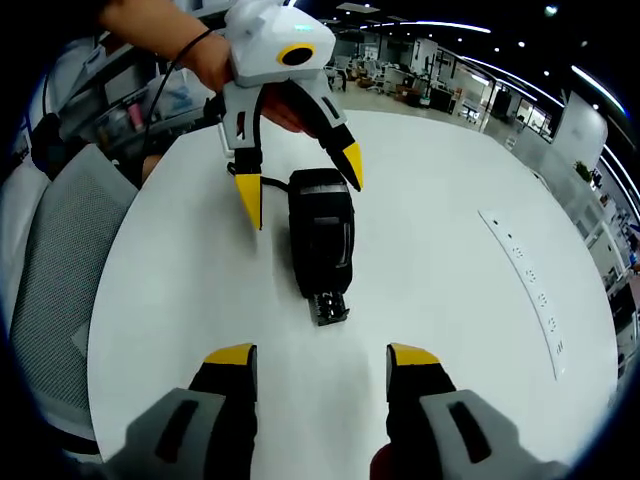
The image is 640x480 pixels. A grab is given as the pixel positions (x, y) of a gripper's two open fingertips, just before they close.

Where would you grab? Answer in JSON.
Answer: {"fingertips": [[277, 244], [364, 234]]}

